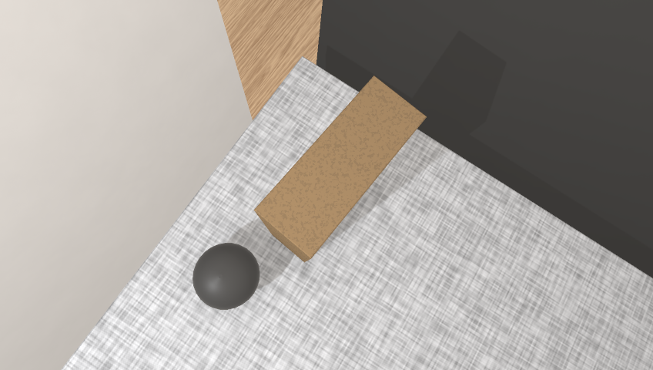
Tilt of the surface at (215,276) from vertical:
82°
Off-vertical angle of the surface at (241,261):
47°
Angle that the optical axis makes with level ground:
76°
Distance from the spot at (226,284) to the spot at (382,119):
212 mm
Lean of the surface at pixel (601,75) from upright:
0°
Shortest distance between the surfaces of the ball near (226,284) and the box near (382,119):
29 mm
